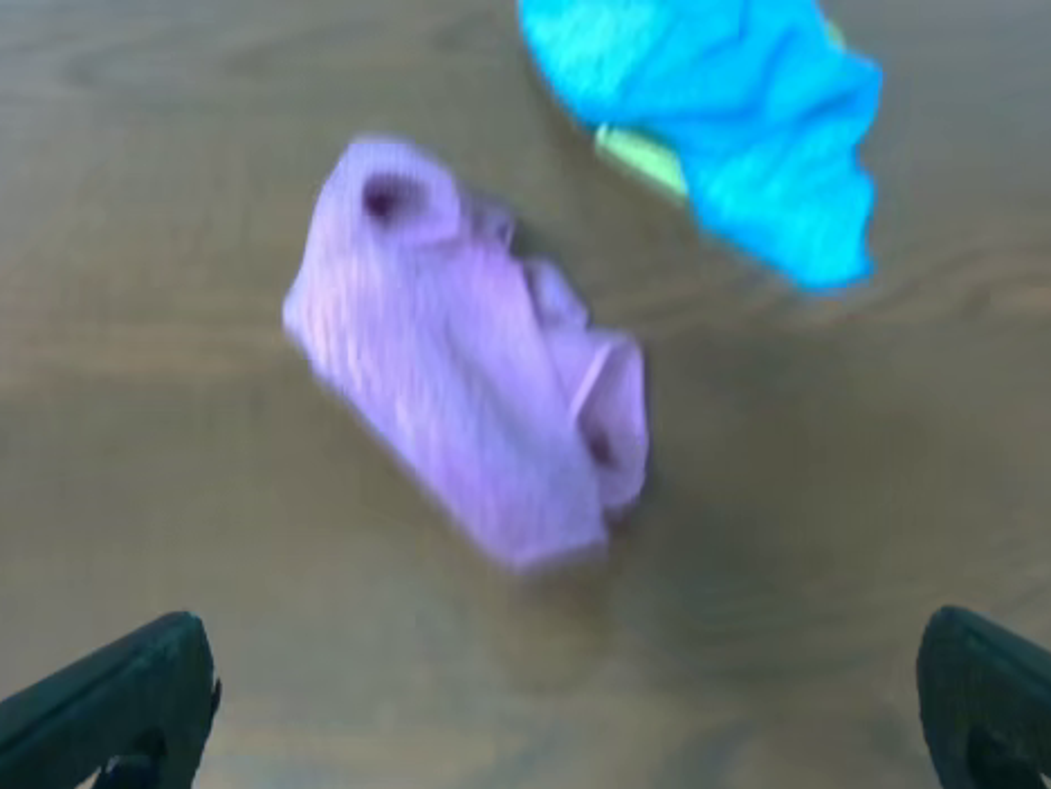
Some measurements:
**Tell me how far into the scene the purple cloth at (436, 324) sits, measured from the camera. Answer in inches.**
11.8in

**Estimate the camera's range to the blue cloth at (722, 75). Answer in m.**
0.375m

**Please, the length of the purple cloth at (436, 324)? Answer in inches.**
7.4in

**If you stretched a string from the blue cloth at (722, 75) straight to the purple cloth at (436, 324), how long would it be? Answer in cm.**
20.6cm

